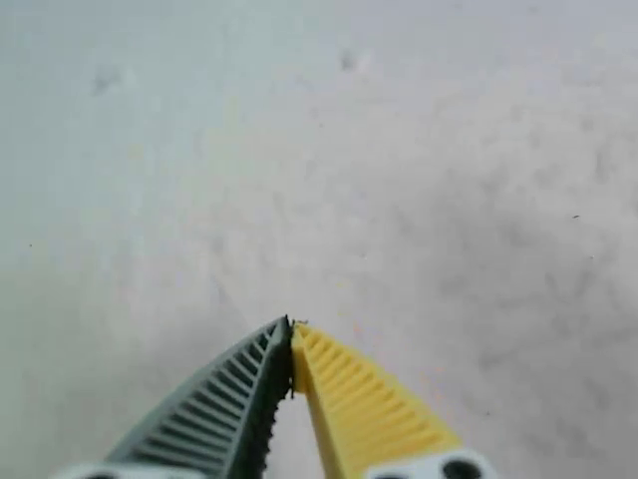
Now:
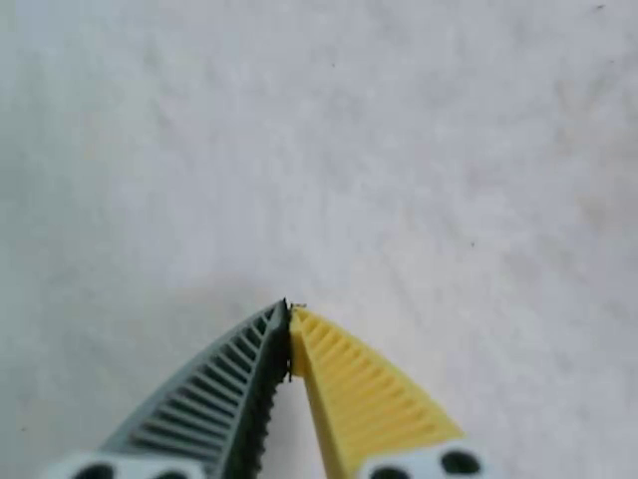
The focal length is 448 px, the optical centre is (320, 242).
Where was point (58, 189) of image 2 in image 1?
[131, 331]
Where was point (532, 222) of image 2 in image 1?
[544, 381]
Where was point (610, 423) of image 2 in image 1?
out of view
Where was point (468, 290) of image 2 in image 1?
[489, 445]
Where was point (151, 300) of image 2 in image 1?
hidden
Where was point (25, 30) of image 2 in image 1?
[121, 201]
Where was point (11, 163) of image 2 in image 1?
[95, 307]
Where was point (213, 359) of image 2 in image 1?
on the gripper
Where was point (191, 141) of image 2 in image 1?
[247, 295]
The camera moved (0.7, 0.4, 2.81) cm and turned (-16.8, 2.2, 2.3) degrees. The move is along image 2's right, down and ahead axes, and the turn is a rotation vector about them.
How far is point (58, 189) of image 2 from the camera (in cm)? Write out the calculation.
Same point in image 1: (131, 331)
Lens distortion: small
Without the rotation = (131, 331) rotated by (16.8, -2.2, -2.3) degrees = (115, 207)
Shift in x = 115 − 58 = 57 px
Pixels from centre = 115 − 320 = -205 px
Depth = (focal length × move right − pixels from centre × move ahead) / shift = (448 × 0.7 − (-205) × 2.81) / 57 = (313.6 − (-576.05)) / 57 = 889.65 / 57 = 15.6 cm
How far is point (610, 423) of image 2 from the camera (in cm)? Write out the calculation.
Same point in image 1: out of view, so can't triangulate
Estimated depth ≈ 13.3 cm
